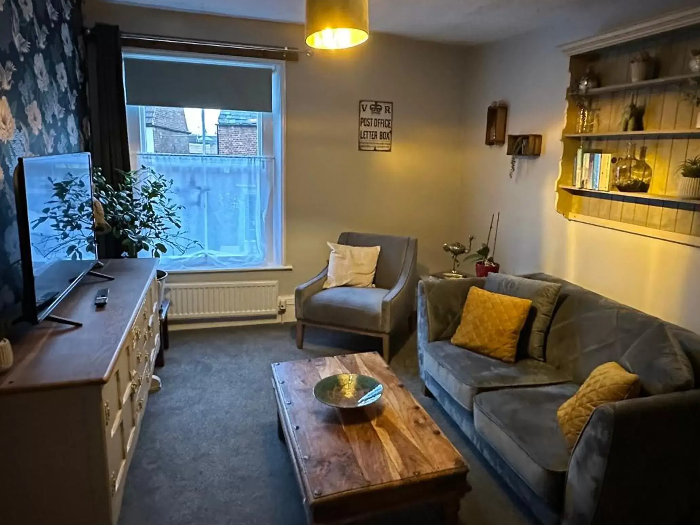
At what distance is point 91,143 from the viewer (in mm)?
3544

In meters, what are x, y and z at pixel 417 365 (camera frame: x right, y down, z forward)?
(0.48, 0.72, 3.49)

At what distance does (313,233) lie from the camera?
419cm

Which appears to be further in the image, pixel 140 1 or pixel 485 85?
pixel 485 85

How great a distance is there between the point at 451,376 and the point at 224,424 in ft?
4.06

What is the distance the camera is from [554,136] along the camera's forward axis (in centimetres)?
317

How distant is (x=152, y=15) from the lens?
3.50 meters

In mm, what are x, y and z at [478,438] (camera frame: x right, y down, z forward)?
(606, 817, 2313)

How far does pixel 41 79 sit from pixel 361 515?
256 centimetres

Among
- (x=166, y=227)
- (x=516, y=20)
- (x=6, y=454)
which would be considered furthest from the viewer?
(x=166, y=227)

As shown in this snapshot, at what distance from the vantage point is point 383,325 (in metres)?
3.42

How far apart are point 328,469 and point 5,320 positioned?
133cm

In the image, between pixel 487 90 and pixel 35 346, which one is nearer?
pixel 35 346

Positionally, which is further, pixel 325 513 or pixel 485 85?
pixel 485 85

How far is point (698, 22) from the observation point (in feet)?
6.51

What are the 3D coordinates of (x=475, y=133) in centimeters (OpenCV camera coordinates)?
(107, -110, 410)

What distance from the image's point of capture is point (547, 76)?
3221 millimetres

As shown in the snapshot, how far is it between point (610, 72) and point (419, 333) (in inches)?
74.5

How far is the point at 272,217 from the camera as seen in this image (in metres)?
4.14

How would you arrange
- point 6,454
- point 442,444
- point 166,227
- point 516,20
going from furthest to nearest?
point 166,227, point 516,20, point 442,444, point 6,454

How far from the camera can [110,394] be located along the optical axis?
5.83ft

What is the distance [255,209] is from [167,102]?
101cm

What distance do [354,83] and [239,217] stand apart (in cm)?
143
